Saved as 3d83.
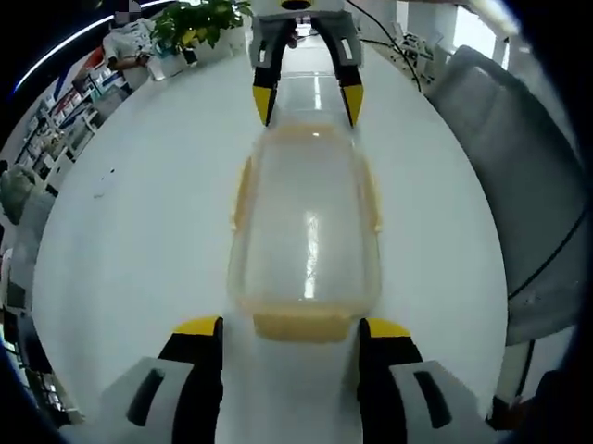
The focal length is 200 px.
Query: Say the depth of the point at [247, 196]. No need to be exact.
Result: About 17cm from the camera.
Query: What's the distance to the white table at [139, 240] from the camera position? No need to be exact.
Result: About 17cm.
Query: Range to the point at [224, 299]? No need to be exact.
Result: Roughly 14cm from the viewpoint.
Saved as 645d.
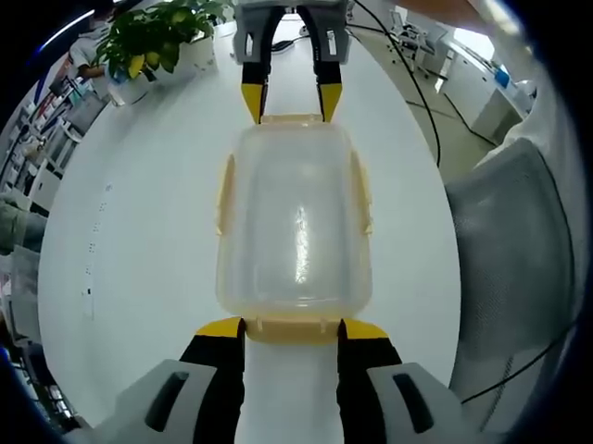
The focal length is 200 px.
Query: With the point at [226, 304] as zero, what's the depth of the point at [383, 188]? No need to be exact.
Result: Something like 5cm.
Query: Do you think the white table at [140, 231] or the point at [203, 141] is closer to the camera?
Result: The white table at [140, 231] is closest.
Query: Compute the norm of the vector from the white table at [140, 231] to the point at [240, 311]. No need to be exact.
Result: Just about 20cm.
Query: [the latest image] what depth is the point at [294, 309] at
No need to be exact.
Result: Somewhere near 17cm.
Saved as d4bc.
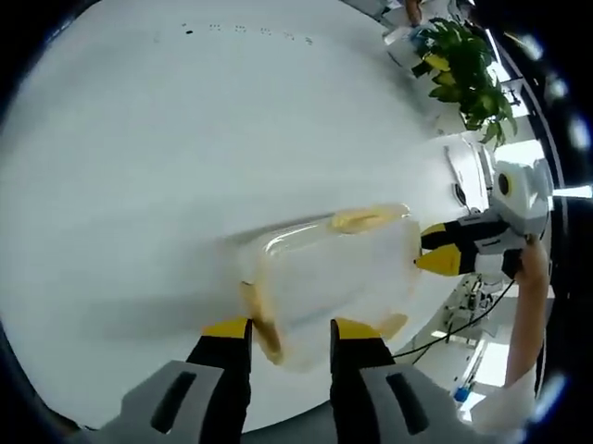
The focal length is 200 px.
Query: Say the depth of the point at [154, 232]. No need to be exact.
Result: About 14cm from the camera.
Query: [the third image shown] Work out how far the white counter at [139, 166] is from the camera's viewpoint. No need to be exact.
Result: 13cm.
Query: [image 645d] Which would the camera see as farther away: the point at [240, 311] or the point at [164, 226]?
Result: The point at [164, 226] lies farther out.
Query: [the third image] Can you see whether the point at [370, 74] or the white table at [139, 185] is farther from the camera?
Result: Farther: the point at [370, 74]
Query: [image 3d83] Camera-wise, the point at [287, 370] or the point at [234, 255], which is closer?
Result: The point at [287, 370] is closest.
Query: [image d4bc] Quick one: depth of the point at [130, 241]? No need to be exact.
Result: Looks like 13cm.
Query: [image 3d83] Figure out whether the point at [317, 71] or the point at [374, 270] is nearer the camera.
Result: Should be the point at [374, 270].
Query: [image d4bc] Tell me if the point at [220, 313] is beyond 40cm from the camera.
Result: No.
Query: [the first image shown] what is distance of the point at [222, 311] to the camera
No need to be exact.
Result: I'd say 13cm.
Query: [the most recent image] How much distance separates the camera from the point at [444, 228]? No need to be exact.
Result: Approximately 18cm.
